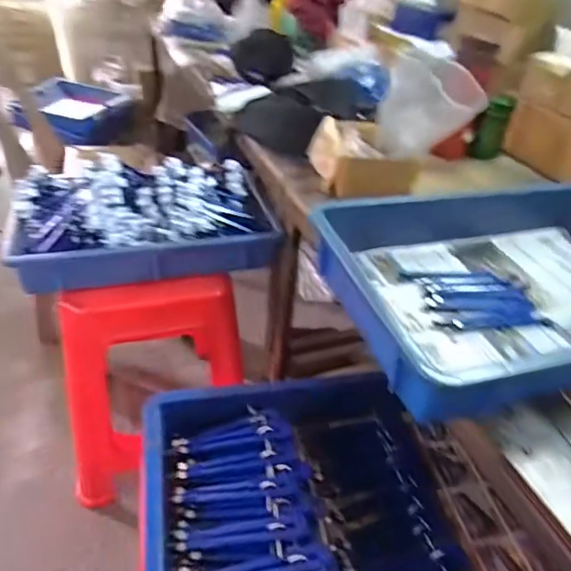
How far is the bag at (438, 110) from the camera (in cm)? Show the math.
Edges: (379, 103), (487, 103)
Real size ≈ 15.5 cm
Size in pixels = 487 - 379 = 108 px
Focal length ≈ 490 px
Distance = focal length * real size / size in pixels = 490 * 15.5 / 108 = 70.3 cm
